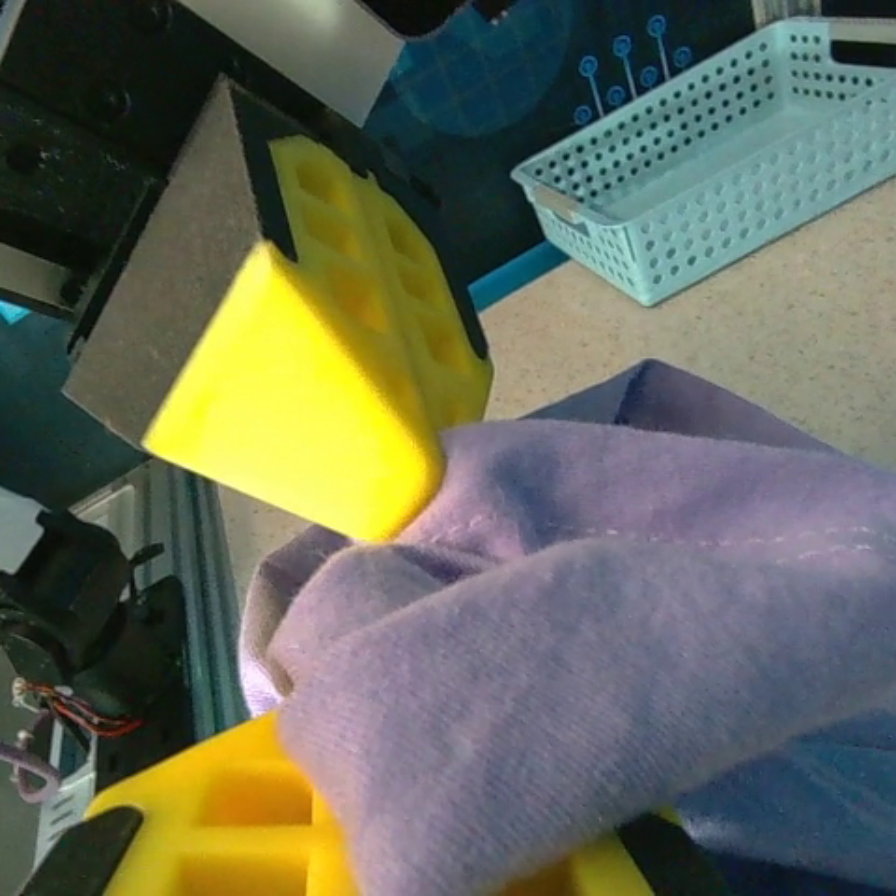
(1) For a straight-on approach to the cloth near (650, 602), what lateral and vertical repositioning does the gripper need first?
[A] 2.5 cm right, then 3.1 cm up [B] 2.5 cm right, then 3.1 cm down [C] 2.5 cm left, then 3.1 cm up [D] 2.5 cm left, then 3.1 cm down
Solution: [A] 2.5 cm right, then 3.1 cm up
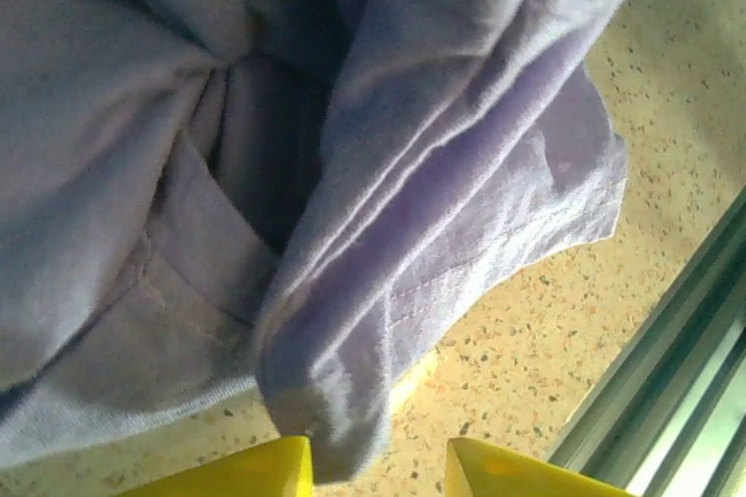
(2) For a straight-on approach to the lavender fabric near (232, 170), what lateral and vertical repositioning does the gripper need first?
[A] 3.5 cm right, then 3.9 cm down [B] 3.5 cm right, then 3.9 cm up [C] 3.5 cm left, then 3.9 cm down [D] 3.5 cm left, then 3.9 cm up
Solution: [D] 3.5 cm left, then 3.9 cm up
